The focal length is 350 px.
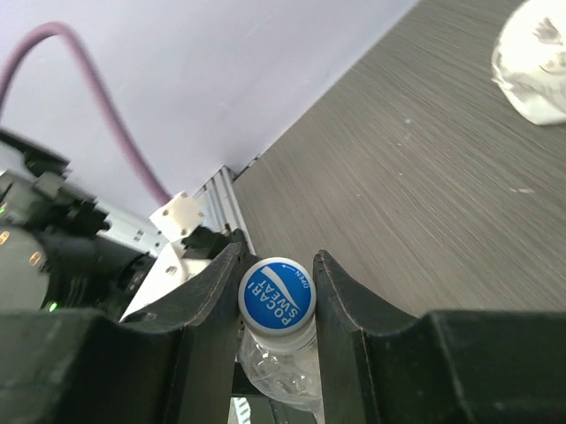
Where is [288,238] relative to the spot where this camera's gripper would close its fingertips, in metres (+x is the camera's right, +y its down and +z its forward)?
(0.011, 0.030, 0.460)

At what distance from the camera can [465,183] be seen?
0.448 meters

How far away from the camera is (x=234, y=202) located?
2.482ft

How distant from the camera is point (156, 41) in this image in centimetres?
62.2

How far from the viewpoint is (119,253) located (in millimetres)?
245

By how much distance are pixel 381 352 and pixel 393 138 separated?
21.50 inches

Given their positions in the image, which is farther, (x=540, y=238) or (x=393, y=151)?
(x=393, y=151)

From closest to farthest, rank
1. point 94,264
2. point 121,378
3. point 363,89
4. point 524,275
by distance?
point 121,378 < point 94,264 < point 524,275 < point 363,89

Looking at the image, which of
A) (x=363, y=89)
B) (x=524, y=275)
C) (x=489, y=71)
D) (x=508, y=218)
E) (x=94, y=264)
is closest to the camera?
(x=94, y=264)

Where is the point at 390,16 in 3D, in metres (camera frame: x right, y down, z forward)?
(0.222, -0.409, 0.717)

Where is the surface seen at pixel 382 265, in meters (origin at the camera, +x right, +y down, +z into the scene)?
(0.135, 0.074, 0.476)

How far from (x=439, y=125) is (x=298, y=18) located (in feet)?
1.180

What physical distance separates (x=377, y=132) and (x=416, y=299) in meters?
0.285

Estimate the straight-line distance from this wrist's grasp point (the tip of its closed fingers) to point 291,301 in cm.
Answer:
3.0

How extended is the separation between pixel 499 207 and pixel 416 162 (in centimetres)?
13.4

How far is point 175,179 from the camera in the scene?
2.725ft

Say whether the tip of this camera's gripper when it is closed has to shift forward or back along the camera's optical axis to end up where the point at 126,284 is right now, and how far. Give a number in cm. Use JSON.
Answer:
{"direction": "forward", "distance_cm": 8.6}

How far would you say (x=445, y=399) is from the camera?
0.116ft

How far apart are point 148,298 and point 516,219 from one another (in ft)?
1.324

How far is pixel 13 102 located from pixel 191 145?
0.327 metres

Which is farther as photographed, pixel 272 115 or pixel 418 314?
pixel 272 115

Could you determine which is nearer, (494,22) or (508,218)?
(508,218)

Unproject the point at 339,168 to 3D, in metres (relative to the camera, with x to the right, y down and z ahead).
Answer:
(0.095, -0.075, 0.603)

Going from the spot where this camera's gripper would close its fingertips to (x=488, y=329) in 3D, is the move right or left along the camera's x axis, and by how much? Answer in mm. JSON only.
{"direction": "right", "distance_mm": 22}

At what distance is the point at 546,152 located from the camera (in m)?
0.401

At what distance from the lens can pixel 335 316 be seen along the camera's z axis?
83 millimetres

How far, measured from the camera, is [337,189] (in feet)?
1.919
